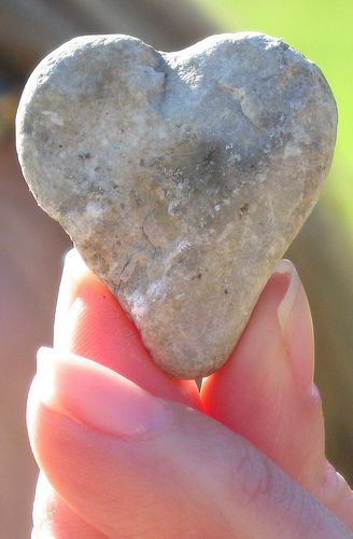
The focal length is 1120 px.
[request] Next, the distance between the point at (257, 56) and the heart-shaped rock at pixel (179, 176). Give it in centimeters.
[reply] 1.6 centimetres
[request] From the camera, how far is the heart-shaped rock at pixel (179, 176)?
[A] 12.5 centimetres [B] 3.1 centimetres [C] 6.2 centimetres
[reply] [A]
[request] What's the straight distance from the point at (284, 195) over to the point at (33, 122)?
[A] 0.6 centimetres [B] 1.3 centimetres [C] 2.9 centimetres
[reply] [C]
